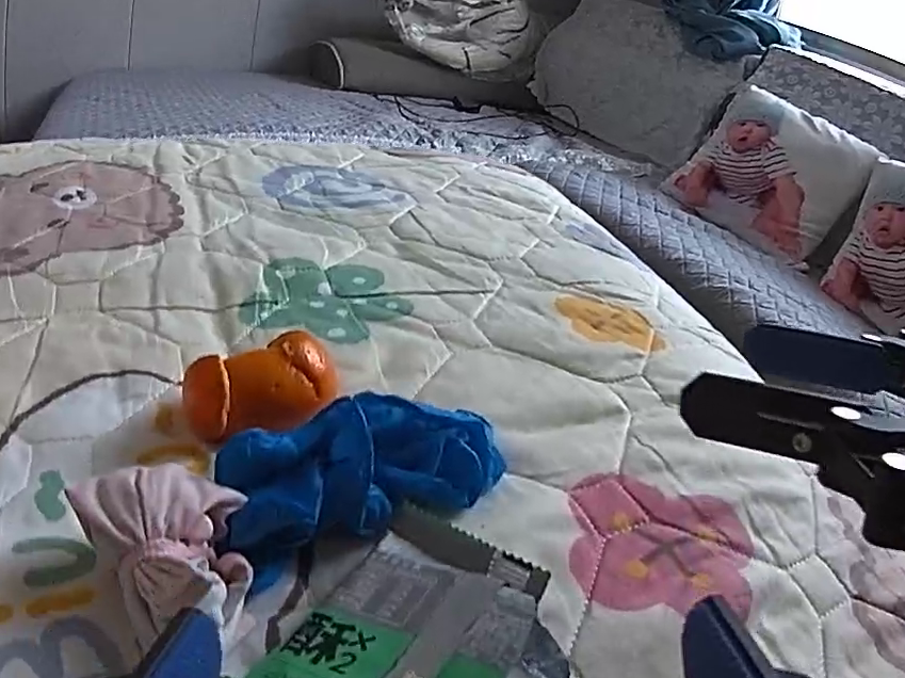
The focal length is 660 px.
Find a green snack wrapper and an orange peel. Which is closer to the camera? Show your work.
Green snack wrapper: pixel (406, 662), depth ≈ 15.7 cm
Orange peel: pixel (257, 382), depth ≈ 24.2 cm
Depths: 15.7 < 24.2
Closer: green snack wrapper
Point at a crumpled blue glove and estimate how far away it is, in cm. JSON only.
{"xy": [353, 465], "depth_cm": 20.6}
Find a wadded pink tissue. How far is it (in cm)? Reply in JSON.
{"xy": [156, 529], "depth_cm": 16.8}
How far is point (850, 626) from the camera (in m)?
0.214
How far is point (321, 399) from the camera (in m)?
0.256
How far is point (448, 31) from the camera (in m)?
1.739
